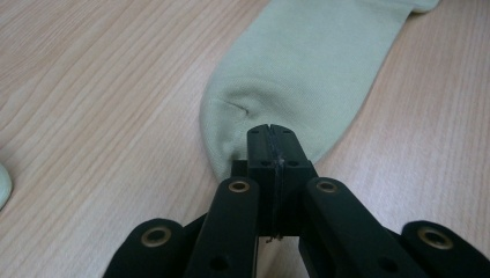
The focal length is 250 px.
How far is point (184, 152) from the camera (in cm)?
11.8
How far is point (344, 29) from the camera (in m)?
0.147
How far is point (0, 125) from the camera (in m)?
0.127
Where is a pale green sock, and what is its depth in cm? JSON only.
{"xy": [296, 71], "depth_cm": 13.2}
